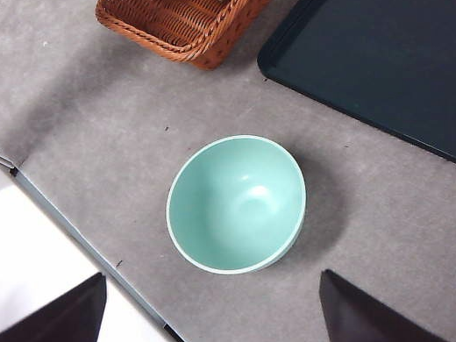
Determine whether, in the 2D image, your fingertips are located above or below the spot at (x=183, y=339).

Above.

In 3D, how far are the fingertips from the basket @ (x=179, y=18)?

Approximately 44.7cm.

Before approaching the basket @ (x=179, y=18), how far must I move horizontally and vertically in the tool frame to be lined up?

4.2cm left and 9.1cm up.

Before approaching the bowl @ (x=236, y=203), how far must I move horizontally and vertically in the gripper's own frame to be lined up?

2.2cm right and 7.7cm down.

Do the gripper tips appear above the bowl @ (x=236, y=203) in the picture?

No.

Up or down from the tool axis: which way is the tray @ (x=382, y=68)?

Up.

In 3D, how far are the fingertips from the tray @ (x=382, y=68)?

Approximately 32.7cm.

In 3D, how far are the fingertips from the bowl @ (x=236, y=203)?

Approximately 25.5cm.

